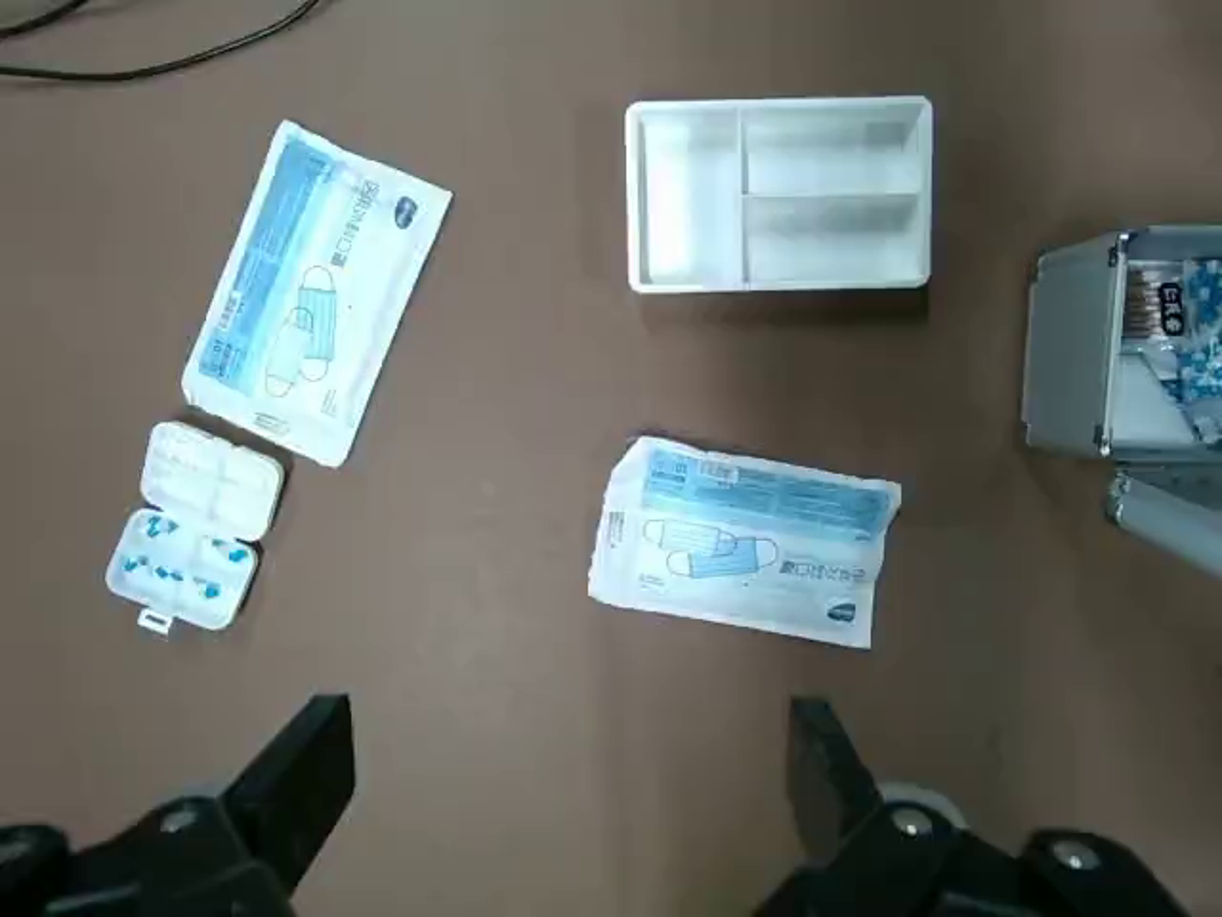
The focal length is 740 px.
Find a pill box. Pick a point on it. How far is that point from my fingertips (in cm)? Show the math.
Where the fingertips would meet: at (575, 709), depth ≈ 15.6 cm
Pill box: at (184, 562), depth ≈ 62.0 cm
Ahead = object depth − fingertip depth = 62.0 − 15.6 = 46.4 cm
Right of the fingertips ≈ -35.4 cm
Down from the fingertips ≈ 2.8 cm
Distance = √(ahead² + right² + down²) = √(46.4² + (-35.4)² + 2.8²) = 58.4 cm
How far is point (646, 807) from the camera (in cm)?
65.7
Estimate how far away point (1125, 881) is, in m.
0.08
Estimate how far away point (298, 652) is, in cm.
64.3
